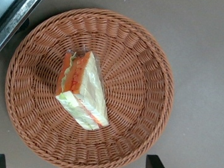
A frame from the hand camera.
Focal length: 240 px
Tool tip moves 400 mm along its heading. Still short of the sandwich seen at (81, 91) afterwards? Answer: Nope
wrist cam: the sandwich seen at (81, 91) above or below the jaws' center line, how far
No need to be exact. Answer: The up/down offset of the sandwich seen at (81, 91) from the tool axis, in the gripper's frame, is 11 mm up.
